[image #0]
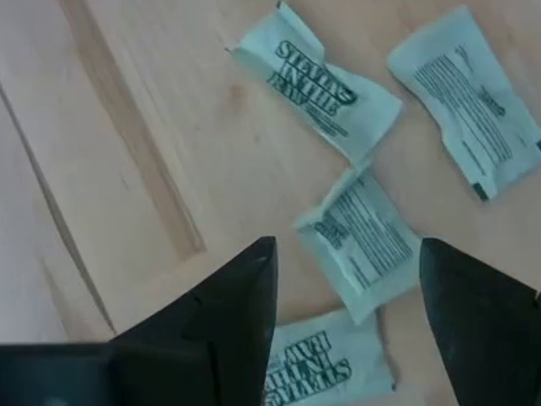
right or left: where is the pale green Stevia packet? Right.
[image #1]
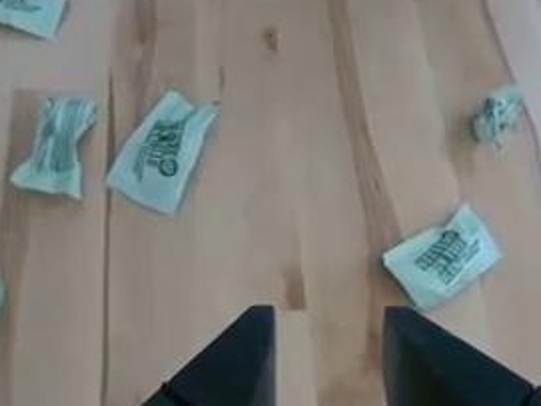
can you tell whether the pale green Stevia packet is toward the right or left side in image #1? Right.
